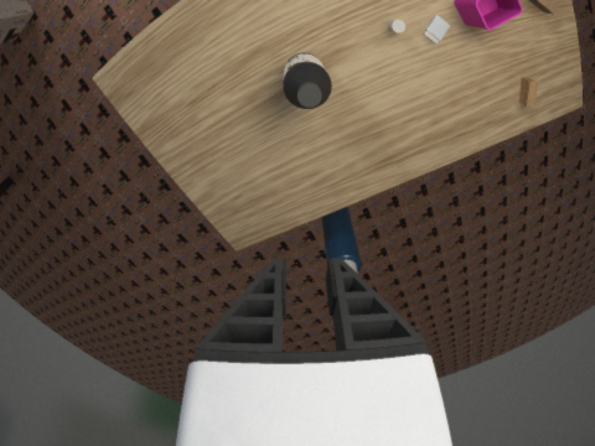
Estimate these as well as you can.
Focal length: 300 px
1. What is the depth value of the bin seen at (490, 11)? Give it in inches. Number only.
14.8
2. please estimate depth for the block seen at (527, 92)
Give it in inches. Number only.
17.7
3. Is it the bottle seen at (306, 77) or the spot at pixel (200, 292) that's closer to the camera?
bottle seen at (306, 77)
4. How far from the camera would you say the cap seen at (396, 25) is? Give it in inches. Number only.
15.6
